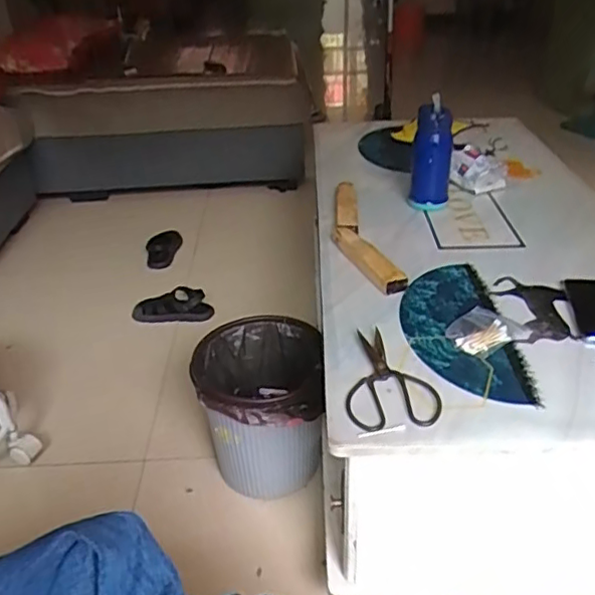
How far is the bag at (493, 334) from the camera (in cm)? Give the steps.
Edges: (445, 333), (531, 330)
True size ≈ 12.6 cm
Size in pixels = √((531 − 445)² + (333 − 330)²) = 86 px
Focal length ≈ 600 px
Distance = focal length × true size ÷ size in pixels = 600 × 12.6 ÷ 86 = 87.9 cm
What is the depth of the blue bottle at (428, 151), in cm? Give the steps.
Edges: (437, 92), (427, 210)
True size ≈ 23.8 cm
Size in pixels = √((437 − 427)² + (210 − 92)²) = 118 px
Distance = focal length × true size ÷ size in pixels = 600 × 23.8 ÷ 118 = 121.0 cm
